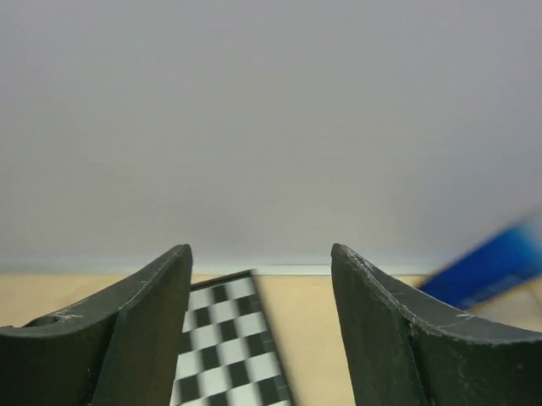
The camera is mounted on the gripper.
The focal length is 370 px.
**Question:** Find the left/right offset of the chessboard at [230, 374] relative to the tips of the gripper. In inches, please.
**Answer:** left: 1.8

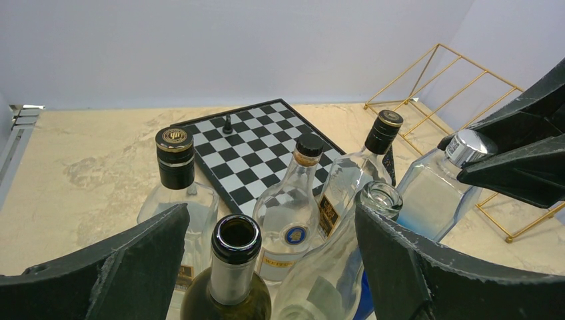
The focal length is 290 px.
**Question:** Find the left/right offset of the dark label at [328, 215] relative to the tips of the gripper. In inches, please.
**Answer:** right: 2.7

